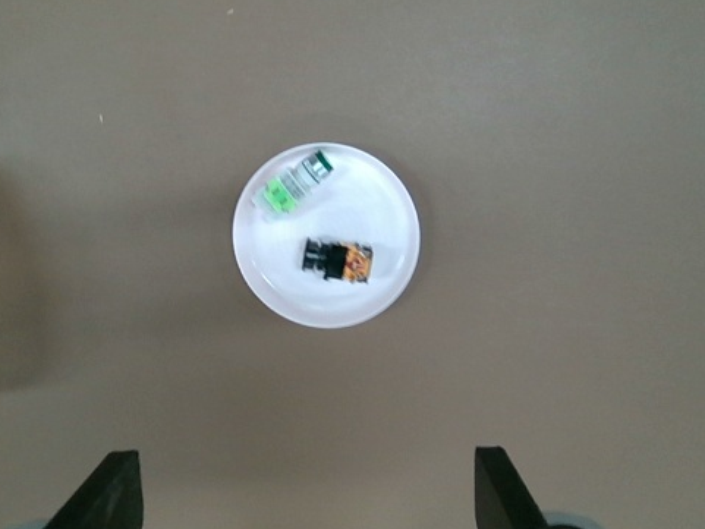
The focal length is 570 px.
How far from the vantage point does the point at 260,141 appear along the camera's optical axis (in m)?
0.560

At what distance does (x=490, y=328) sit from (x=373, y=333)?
122 millimetres

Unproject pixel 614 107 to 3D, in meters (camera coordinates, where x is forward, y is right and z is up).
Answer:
(0.536, 0.249, 0.149)

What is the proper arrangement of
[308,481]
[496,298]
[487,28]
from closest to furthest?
[487,28], [496,298], [308,481]

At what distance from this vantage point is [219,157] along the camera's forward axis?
1.853 ft

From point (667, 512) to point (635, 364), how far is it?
180 millimetres

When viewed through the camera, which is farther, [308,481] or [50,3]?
[308,481]

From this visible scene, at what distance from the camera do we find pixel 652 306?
1.895 feet

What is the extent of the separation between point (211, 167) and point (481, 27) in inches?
11.56

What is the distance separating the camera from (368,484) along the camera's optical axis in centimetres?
63.8

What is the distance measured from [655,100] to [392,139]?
9.89 inches

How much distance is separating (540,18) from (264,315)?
1.302 ft

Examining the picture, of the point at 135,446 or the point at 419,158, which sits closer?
the point at 419,158

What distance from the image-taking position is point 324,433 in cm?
62.6

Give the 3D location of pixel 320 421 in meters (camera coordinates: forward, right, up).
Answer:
(0.624, -0.035, -0.171)

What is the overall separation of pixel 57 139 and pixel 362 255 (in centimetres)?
33.2

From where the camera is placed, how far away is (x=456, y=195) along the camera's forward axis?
562 mm

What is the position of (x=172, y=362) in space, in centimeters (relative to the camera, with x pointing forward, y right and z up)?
(61.7, -19.6, -10.7)

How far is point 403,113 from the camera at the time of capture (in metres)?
0.547

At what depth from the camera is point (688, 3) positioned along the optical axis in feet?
1.683

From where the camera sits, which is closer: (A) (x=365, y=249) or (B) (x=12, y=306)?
(A) (x=365, y=249)

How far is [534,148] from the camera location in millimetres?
548

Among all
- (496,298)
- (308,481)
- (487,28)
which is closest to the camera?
(487,28)
